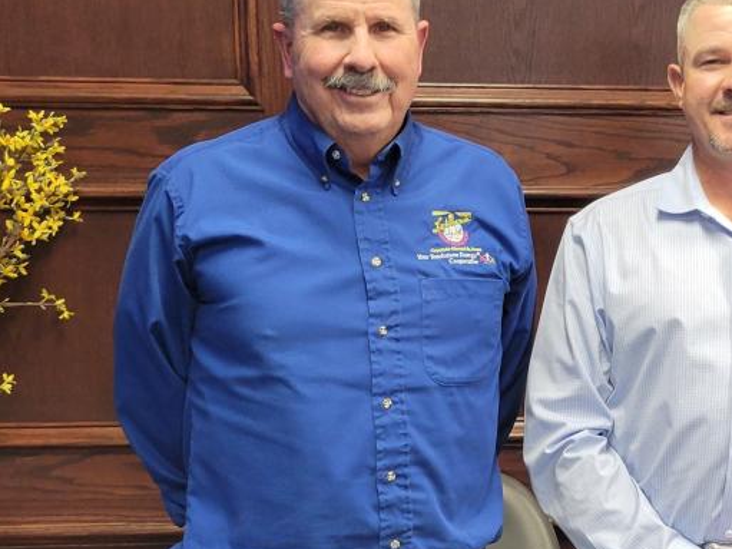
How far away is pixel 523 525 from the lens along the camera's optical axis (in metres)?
2.35

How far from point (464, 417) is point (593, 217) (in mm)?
383

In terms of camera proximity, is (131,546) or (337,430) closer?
(337,430)

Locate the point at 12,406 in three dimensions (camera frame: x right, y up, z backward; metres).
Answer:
(-0.67, -0.26, -2.61)

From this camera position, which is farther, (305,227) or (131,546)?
(131,546)

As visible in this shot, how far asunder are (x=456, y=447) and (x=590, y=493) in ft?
0.68

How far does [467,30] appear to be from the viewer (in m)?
2.53

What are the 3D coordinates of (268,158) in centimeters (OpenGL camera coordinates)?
(-13, 16, -180)

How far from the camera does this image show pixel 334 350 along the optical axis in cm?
173

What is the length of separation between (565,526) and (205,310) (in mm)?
597

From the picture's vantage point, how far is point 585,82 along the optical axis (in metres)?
2.53

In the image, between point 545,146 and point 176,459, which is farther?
point 545,146

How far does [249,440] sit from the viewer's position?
1.74 metres

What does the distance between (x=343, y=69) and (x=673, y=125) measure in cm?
103

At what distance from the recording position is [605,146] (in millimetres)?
2533

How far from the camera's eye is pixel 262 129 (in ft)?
6.08

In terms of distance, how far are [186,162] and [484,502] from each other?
2.05 ft

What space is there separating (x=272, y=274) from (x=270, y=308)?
5cm

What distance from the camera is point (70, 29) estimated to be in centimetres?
255

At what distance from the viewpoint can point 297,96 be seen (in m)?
1.81

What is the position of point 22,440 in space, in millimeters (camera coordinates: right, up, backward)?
(-648, -320, -2593)
